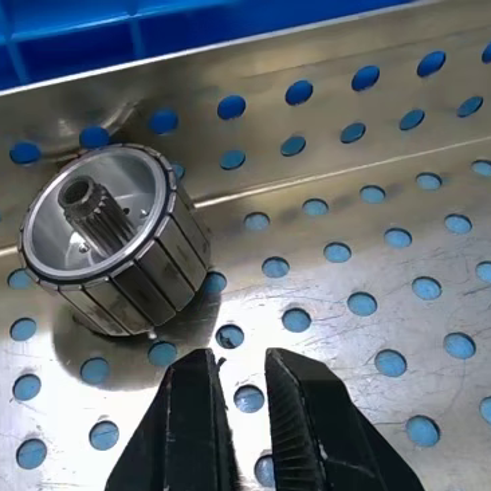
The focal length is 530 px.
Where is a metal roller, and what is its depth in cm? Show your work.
Pixel: (113, 240)
Edge pixels: (57, 176), (186, 305)
Apparent size = √((186 − 57)² + (305 − 176)²) = 182 px
True size ≈ 3.6 cm
Depth = focal length × true size / apparent size = 530 × 3.6 / 182 = 10.5 cm
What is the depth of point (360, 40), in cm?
10.2
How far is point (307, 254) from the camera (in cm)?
12.1
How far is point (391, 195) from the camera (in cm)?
12.7
